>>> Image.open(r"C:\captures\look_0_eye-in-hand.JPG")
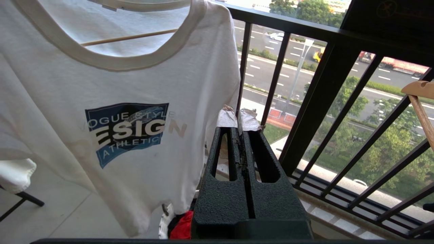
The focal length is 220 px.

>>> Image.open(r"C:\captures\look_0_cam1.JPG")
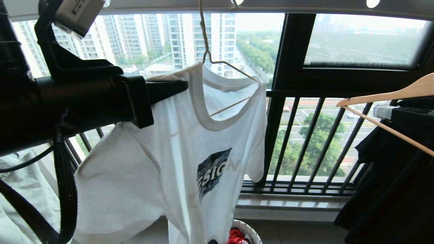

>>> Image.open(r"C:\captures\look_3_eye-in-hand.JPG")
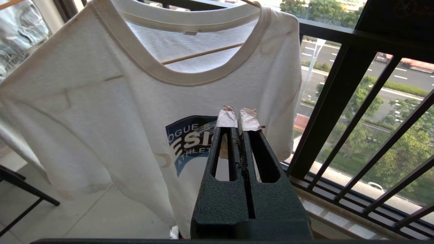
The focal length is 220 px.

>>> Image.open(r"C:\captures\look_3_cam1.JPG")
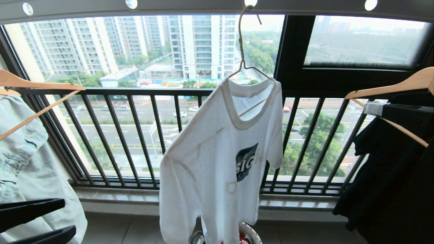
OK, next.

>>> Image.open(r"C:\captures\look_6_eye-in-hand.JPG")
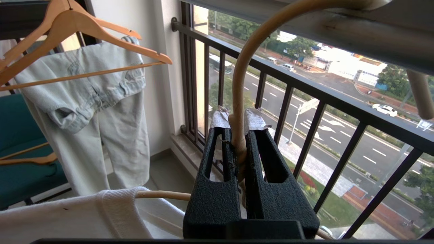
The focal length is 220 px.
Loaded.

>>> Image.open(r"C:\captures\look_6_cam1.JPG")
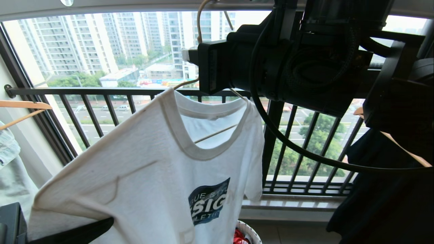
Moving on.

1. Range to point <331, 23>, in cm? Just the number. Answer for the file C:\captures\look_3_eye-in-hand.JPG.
56
